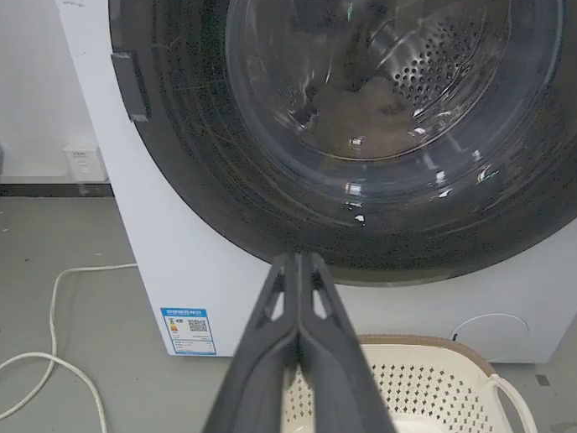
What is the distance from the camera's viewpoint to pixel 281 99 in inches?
17.72

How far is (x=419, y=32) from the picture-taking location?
0.413m

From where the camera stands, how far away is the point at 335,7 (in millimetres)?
404

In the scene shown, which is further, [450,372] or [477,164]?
[450,372]

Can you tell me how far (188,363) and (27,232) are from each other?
0.649 meters

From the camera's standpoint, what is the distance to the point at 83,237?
1020mm

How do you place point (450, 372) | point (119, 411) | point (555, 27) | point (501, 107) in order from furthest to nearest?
point (119, 411), point (450, 372), point (501, 107), point (555, 27)

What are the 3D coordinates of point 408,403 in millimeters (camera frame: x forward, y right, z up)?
(562, 171, -268)

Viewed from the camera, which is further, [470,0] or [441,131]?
[441,131]

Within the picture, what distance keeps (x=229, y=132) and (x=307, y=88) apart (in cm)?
9.9

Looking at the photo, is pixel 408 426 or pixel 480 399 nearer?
pixel 480 399

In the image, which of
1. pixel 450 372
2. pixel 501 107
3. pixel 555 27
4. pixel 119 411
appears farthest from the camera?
pixel 119 411

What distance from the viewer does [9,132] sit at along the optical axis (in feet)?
3.600

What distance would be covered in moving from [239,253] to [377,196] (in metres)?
0.191

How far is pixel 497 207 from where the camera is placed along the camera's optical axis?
0.412 metres

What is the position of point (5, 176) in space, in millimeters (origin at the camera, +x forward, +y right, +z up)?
(1172, -798, 112)

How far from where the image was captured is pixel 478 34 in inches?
15.98

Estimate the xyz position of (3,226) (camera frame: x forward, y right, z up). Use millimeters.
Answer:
(1084, -747, -26)

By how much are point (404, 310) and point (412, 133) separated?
0.249 m

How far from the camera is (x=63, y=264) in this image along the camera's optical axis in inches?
36.76

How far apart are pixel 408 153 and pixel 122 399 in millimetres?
563

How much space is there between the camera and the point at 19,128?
109.0 centimetres

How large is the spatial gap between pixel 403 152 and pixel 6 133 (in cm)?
108.5
